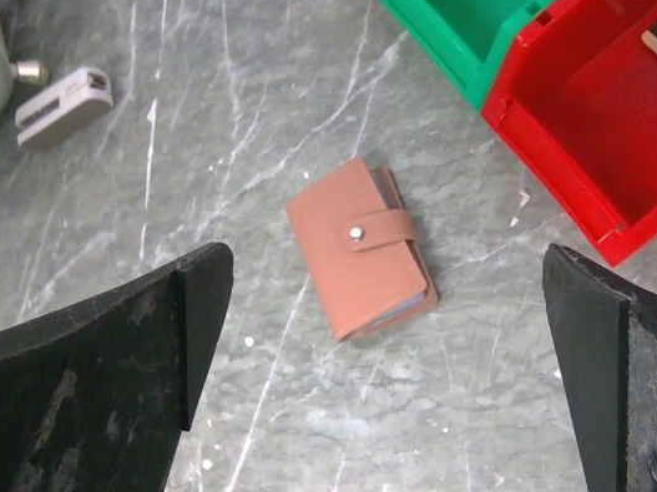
[request] As seen in the frame, should the wallet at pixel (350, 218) be carried up or down to reach the red bin at pixel (618, 133)?
[reply] Up.
[request] Going sideways, which direction moves the gripper away from the red bin at pixel (618, 133): right or left?
[reply] Left.
[request] As pictured, are the gripper fingers to the left or the right of the wallet?
[reply] Right.
[request] With a forward move of 6 centimeters, do the fingertips end up short of where they'd be level with the wallet? (yes/no)
[reply] Yes.
